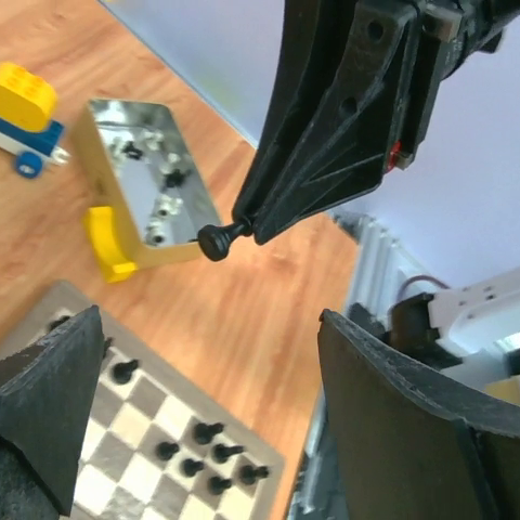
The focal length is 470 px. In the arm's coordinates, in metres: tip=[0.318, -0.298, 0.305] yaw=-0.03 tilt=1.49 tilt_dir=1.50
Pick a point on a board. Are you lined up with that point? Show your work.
Board: pixel (134, 486)
Where the gripper would land if lowered straight down: (13, 466)
Offset right in the picture: about 0.093 m
Offset up in the picture: about -0.008 m
Picture right, in the arm's axes = (cos(yaw), sin(yaw)) = (cos(-0.03), sin(-0.03)) = (1.000, -0.030)
Picture up, in the arm's axes = (-sin(yaw), cos(yaw)) = (0.030, 1.000)
Move = offset right * picture right + offset up * picture up = 0.093 * (1.000, -0.030) + (-0.008) * (0.030, 1.000) = (0.093, -0.011) m
New position = tip + move = (0.318, -0.298) + (0.093, -0.011) = (0.411, -0.309) m
Distance to move = sqrt(0.093^2 + (-0.011)^2) = 0.094 m
Lined up (within 0.02 m)? 0.094 >= 0.02, so no
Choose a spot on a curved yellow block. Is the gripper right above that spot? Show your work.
Curved yellow block: pixel (116, 265)
Where the gripper would land if lowered straight down: (13, 466)
Offset right in the picture: about 0.049 m
Offset up in the picture: about 0.189 m
Picture right, in the arm's axes = (cos(yaw), sin(yaw)) = (cos(-0.03), sin(-0.03)) = (1.000, -0.030)
Picture up, in the arm's axes = (-sin(yaw), cos(yaw)) = (0.030, 1.000)
Move = offset right * picture right + offset up * picture up = 0.049 * (1.000, -0.030) + 0.189 * (0.030, 1.000) = (0.055, 0.188) m
New position = tip + move = (0.318, -0.298) + (0.055, 0.188) = (0.373, -0.110) m
Distance to move = sqrt(0.055^2 + 0.188^2) = 0.196 m
Lined up (within 0.02 m)? 0.196 >= 0.02, so no
